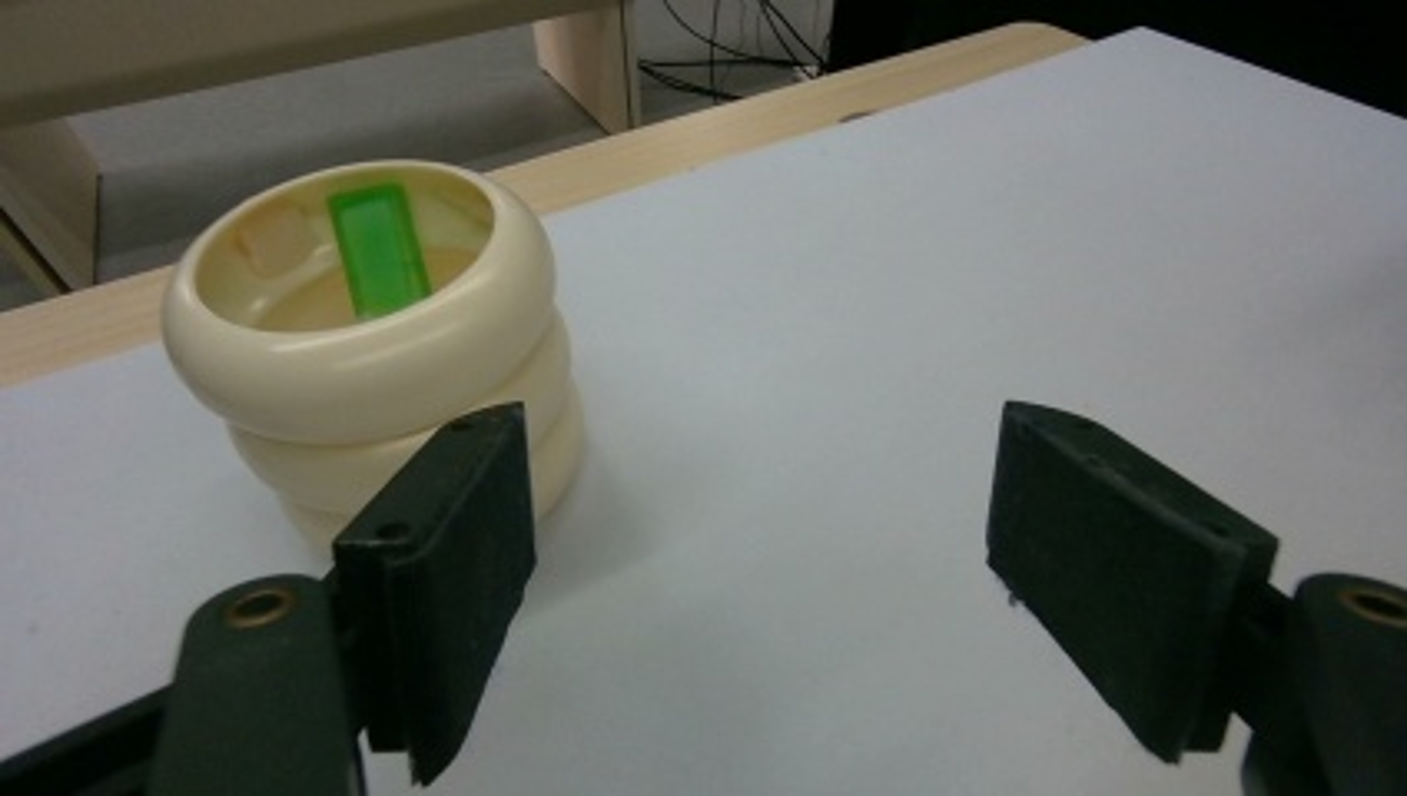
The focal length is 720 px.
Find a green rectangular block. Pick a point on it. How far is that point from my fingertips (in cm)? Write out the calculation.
Where the fingertips would meet: at (765, 446), depth ≈ 11.4 cm
Green rectangular block: at (376, 243), depth ≈ 22.6 cm
Ahead = object depth − fingertip depth = 22.6 − 11.4 = 11.2 cm
Right of the fingertips ≈ -11.2 cm
Down from the fingertips ≈ -5.6 cm
Straight-line distance = √(ahead² + right² + down²) = √(11.2² + (-11.2)² + (-5.6)²) = 16.8 cm
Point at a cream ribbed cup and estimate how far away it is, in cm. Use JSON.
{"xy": [373, 356], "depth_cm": 17.2}
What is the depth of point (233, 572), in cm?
23.7
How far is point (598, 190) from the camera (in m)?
0.437
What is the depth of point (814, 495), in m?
0.256
